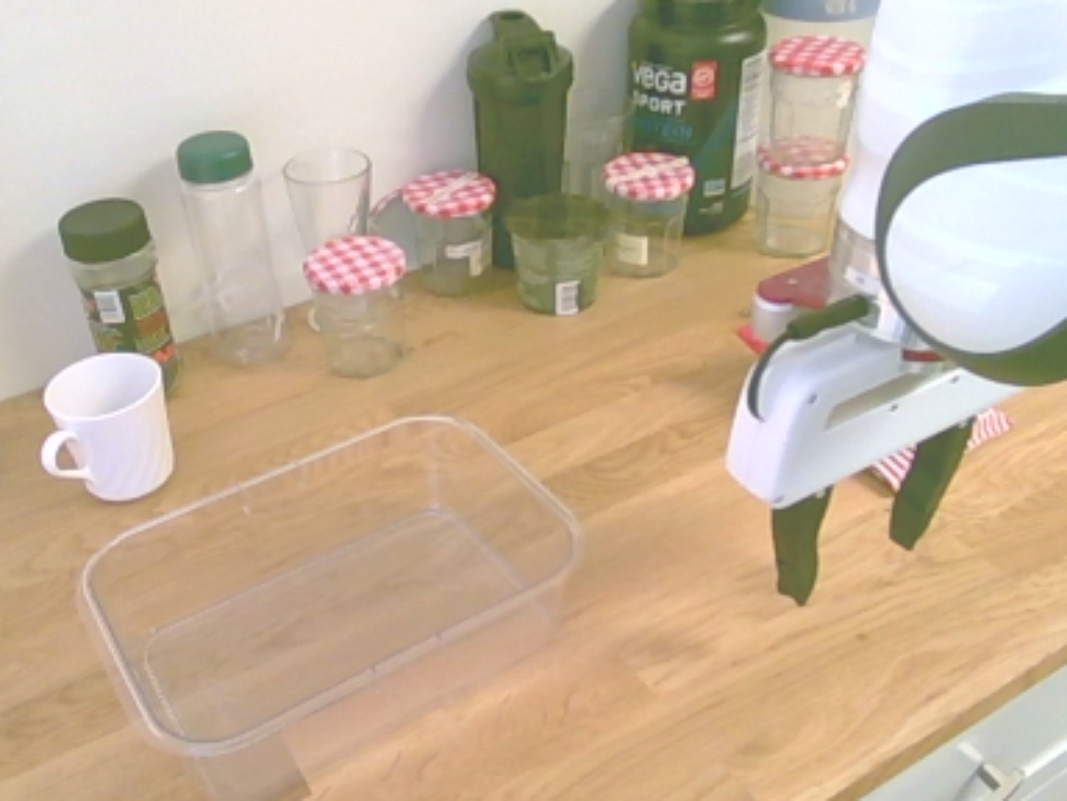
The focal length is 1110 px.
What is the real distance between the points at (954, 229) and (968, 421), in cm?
27.3
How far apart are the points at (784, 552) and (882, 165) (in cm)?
22.3
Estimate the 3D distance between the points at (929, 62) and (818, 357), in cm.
13.3
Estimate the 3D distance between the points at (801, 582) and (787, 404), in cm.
14.6
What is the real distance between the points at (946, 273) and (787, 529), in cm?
24.8
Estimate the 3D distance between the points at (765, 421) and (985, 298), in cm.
16.0
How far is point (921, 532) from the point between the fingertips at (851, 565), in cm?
4.5
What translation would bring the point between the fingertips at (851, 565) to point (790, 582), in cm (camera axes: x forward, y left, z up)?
-2.3, 4.3, -0.6
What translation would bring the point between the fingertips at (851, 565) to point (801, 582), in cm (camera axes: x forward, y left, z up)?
-3.4, 4.0, -0.5
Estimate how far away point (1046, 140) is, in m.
0.34
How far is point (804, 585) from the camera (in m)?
0.61
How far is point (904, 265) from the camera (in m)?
0.39
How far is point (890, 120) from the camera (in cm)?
46.9
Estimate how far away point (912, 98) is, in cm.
45.7
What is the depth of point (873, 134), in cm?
48.0
